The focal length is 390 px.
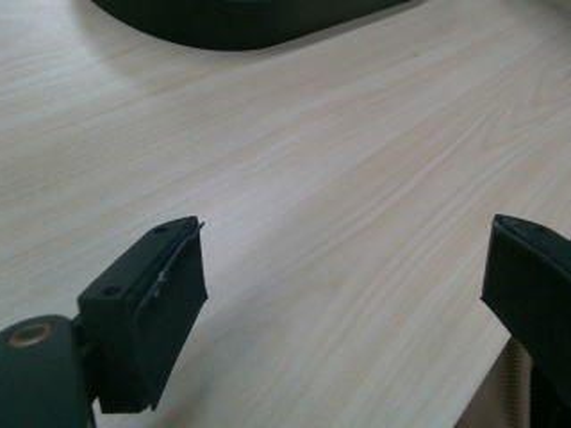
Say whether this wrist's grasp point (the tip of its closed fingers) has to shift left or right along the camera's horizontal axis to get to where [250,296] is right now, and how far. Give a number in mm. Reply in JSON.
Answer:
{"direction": "left", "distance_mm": 29}

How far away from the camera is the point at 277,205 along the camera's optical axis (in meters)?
0.173

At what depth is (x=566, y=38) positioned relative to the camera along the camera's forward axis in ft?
1.138

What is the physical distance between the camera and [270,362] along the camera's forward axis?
140 mm

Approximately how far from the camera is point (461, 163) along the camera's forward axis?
8.64 inches

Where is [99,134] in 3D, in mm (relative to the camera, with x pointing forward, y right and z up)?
(166, -78, 33)

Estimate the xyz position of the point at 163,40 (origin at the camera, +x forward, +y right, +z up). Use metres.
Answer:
(0.203, -0.063, 0.090)

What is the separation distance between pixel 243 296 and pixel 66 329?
0.288ft

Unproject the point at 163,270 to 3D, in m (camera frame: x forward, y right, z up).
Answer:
(0.077, -0.024, -0.011)

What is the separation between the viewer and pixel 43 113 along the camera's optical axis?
16.4 cm

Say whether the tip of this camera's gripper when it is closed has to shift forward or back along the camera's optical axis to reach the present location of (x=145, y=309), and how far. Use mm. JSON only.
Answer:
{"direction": "back", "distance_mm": 43}

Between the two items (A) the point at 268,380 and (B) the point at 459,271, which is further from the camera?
(B) the point at 459,271

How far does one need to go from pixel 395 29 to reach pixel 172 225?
246 mm

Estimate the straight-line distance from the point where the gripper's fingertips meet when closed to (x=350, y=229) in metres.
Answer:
0.066

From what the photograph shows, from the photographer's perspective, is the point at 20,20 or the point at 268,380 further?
the point at 20,20

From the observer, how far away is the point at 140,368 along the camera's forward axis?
0.068 m

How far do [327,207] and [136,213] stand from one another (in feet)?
0.267

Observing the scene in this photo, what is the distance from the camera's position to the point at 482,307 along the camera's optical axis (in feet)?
0.572

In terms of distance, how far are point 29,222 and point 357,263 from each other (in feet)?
0.417

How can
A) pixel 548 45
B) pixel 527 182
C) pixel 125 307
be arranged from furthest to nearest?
1. pixel 548 45
2. pixel 527 182
3. pixel 125 307

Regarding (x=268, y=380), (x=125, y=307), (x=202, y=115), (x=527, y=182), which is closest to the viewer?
(x=125, y=307)

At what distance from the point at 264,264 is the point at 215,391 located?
0.050 m

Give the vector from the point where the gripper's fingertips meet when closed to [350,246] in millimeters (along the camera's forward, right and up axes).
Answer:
(59, 13, -7)

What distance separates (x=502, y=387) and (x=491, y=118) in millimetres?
166

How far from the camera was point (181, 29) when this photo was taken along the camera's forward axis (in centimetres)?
19.6

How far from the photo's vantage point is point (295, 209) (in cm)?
17.4

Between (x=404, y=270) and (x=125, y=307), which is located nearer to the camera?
(x=125, y=307)
